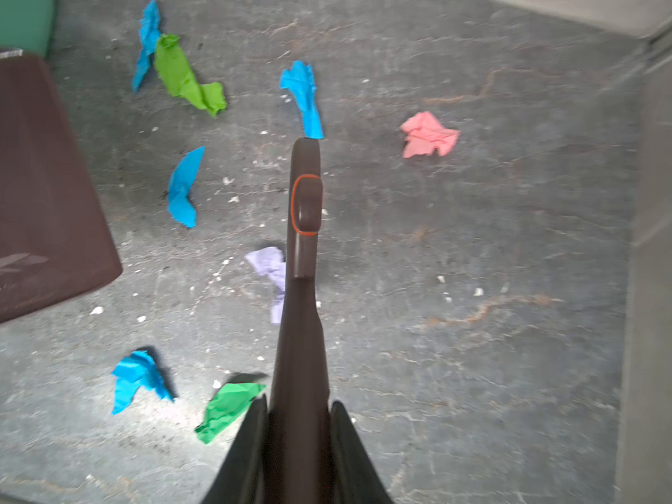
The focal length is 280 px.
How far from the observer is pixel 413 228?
0.364 meters

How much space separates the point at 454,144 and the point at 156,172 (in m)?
0.378

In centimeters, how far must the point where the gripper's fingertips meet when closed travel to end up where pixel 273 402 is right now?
1.4

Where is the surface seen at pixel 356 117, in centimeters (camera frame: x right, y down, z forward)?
(2.3, -16.3, 37.3)

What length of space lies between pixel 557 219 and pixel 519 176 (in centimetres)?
6.8

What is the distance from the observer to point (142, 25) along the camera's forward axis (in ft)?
1.071

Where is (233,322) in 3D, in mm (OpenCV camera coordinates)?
(-120, 77, 313)

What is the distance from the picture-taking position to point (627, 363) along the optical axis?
0.384m

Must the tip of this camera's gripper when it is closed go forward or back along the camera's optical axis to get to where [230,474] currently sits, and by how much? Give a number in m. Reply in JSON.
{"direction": "back", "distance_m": 0.040}

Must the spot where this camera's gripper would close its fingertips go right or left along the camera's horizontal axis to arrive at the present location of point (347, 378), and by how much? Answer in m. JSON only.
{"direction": "right", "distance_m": 0.025}

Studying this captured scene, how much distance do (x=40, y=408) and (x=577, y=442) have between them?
1.974ft

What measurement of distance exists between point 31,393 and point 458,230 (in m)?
0.524

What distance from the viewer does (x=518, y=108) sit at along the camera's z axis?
412mm

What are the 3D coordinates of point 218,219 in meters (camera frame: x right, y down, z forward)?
(-0.145, -0.037, 0.326)

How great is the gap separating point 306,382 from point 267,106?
1.156 feet

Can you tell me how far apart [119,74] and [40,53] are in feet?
0.318

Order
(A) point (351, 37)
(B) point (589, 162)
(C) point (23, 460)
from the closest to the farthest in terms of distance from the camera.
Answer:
1. (C) point (23, 460)
2. (A) point (351, 37)
3. (B) point (589, 162)

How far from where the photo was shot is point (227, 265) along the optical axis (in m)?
0.320

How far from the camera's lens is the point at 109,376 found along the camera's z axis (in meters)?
0.282

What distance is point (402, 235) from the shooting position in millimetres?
361

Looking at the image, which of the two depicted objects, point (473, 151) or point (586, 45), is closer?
point (473, 151)

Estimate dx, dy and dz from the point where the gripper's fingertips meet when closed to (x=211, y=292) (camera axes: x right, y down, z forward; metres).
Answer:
(-0.133, -0.006, 0.220)

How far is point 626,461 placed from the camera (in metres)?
0.367

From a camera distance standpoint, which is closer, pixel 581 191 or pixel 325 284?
pixel 325 284

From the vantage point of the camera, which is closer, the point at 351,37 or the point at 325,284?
the point at 325,284

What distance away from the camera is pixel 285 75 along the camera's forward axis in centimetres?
34.7

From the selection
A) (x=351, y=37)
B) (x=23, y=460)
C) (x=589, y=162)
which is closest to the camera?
(x=23, y=460)
